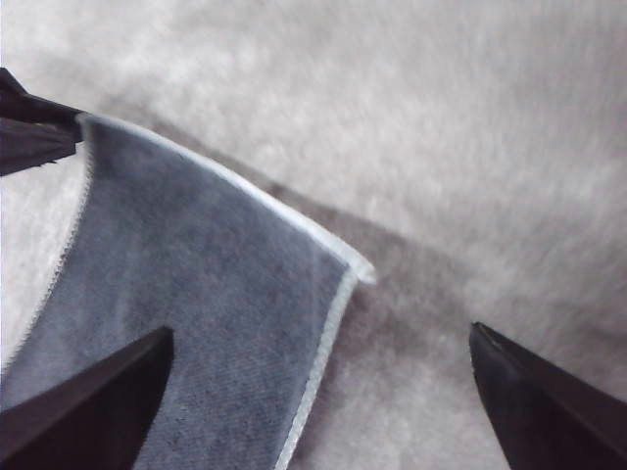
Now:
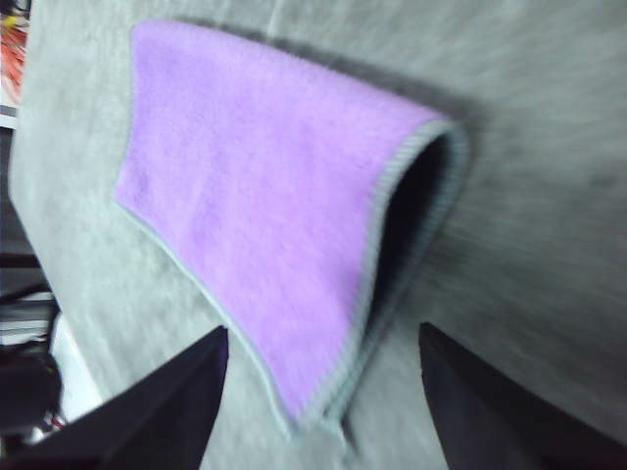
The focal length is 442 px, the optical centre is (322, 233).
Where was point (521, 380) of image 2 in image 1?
on the gripper
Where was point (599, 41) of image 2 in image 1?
out of view
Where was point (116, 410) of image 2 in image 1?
on the gripper
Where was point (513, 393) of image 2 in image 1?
on the gripper
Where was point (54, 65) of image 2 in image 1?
out of view
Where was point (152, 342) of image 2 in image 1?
out of view
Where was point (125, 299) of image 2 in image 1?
out of view
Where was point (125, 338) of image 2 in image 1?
out of view
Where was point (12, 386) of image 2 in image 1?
out of view
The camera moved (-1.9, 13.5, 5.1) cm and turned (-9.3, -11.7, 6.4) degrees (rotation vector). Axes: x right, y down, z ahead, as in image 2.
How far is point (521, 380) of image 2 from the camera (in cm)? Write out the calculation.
Same point in image 1: it moves with the camera, so can't triangulate
Estimated depth ≈ 11.3 cm
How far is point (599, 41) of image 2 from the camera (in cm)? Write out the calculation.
Same point in image 1: out of view, so can't triangulate
Estimated depth ≈ 10.6 cm
